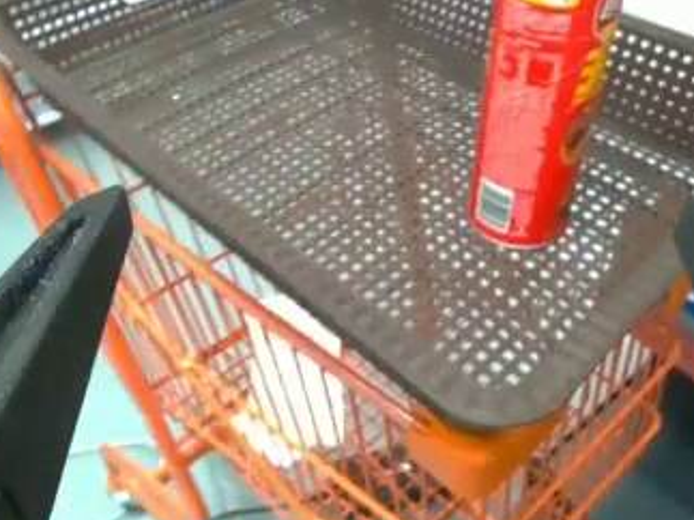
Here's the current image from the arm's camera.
the spot at x=181, y=71 distance to camera (inches):
24.5
camera-to-spot at x=162, y=18 distance (inches):
25.9
nearer the camera, the spot at x=291, y=271 or the spot at x=84, y=222:
spot at x=84, y=222
depth at the spot at x=551, y=237 (inches):
18.4
camera depth of the spot at x=351, y=61 (inches):
24.5
the spot at x=606, y=166 depth (inches):
20.4
